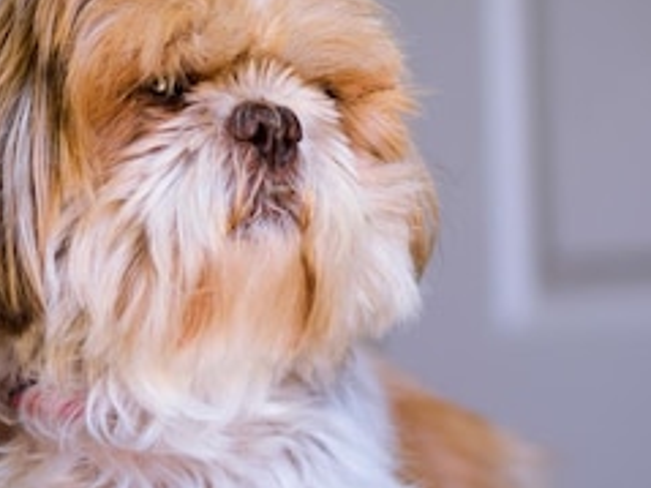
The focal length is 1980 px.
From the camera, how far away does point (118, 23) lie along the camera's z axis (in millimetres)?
1602

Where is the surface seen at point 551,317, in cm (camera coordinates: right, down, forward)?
(33, 11, 296)

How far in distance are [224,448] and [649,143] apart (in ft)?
4.55

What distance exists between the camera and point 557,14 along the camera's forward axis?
2.98 metres

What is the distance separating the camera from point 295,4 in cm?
170

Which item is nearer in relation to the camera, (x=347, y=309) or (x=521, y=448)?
(x=347, y=309)

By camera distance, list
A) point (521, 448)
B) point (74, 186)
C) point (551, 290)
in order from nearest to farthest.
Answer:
point (74, 186), point (521, 448), point (551, 290)

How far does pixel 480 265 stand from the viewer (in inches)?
117

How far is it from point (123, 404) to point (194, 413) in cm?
6

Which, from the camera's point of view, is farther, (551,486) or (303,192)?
(551,486)

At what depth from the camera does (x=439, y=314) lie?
300 cm

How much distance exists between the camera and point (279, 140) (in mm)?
1642

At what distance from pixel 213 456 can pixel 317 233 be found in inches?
8.2

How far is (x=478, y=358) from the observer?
9.81 ft

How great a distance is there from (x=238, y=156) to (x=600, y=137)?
1.41 metres

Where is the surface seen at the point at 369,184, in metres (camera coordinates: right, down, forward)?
(0.04, -0.05, 1.74)

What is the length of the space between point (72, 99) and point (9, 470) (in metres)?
0.31

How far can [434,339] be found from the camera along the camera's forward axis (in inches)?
118

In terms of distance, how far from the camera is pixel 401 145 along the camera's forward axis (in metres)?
1.80

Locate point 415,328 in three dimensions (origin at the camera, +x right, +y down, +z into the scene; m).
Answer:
(0.14, 0.13, 3.00)

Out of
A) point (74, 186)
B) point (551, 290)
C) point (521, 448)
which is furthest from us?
point (551, 290)

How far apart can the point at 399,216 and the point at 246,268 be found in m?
0.18

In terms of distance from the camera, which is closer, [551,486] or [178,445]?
[178,445]
